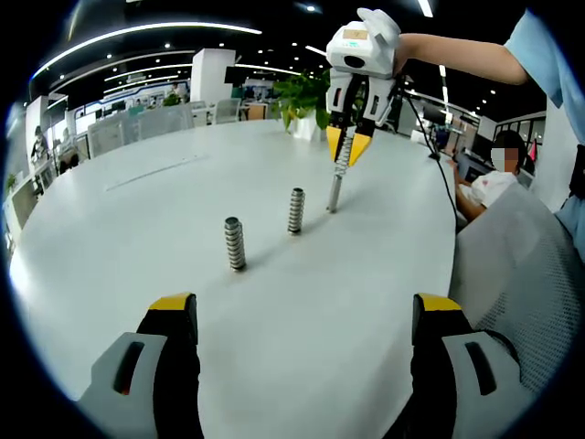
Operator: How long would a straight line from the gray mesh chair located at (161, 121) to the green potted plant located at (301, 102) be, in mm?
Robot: 779
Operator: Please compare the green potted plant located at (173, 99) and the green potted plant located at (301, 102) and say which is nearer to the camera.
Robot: green potted plant located at (301, 102)
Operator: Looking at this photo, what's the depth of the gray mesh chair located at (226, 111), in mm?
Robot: 2630
